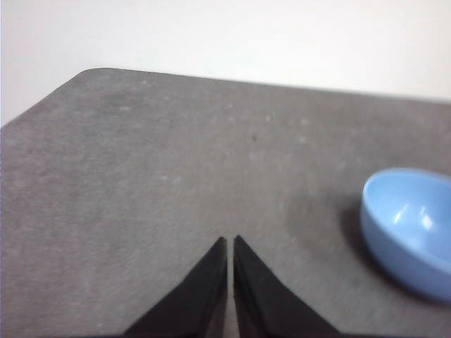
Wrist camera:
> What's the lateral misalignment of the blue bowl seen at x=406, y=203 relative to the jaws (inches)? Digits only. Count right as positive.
7.0
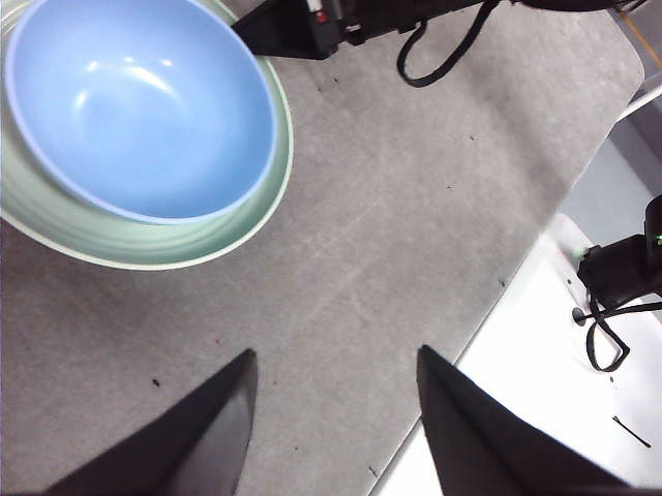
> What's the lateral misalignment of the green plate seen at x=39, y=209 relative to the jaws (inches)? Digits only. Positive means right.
-6.1
